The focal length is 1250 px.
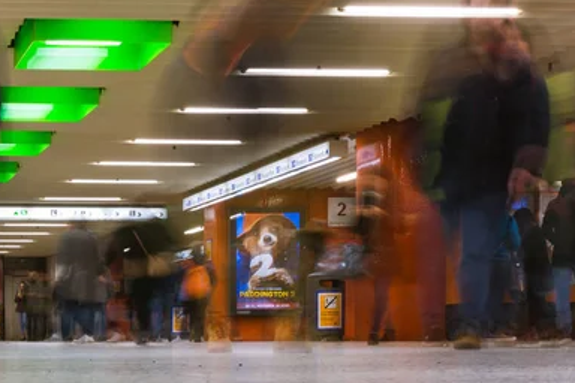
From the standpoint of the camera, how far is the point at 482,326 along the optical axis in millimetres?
6819

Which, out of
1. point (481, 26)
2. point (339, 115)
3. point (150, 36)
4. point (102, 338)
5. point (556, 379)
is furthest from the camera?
point (339, 115)

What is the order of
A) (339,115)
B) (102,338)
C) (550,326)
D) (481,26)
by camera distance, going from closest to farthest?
(481,26) < (550,326) < (102,338) < (339,115)

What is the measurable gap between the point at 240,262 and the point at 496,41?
64.7 ft

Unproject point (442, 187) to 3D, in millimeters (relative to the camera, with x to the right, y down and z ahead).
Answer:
(680, -17, 5526)

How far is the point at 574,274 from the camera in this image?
10.6 m

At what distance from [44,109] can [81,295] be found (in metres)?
4.08

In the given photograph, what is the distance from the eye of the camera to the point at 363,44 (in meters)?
13.7

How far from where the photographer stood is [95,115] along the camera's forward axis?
59.1ft

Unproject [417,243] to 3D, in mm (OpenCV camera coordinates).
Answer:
(1900, 759, 18451)

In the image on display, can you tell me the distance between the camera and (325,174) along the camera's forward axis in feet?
80.3

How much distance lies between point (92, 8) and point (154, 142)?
29.3 feet

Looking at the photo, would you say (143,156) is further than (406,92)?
Yes

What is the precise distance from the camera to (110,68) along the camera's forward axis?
13383 mm

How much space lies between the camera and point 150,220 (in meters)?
12.5

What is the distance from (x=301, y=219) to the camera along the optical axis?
82.3 feet

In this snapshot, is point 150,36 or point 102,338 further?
point 102,338

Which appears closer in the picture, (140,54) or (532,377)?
(532,377)

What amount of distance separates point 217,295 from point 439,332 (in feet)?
30.8

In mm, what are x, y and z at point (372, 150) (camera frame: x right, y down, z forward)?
(1338, -653, 19855)

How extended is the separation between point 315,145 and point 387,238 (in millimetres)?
11008

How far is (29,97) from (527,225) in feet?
26.0

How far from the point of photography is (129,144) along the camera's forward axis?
21.0 meters
